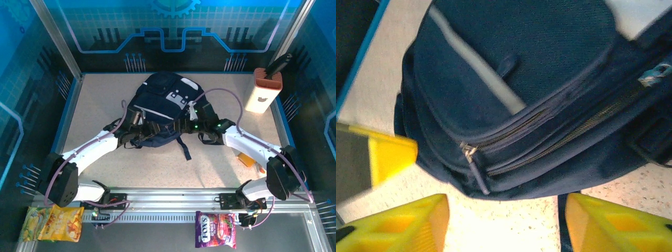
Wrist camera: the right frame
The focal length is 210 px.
What about the pocket zipper @ 475,169, within 12 cm of the jaw tips? Return a boolean. true
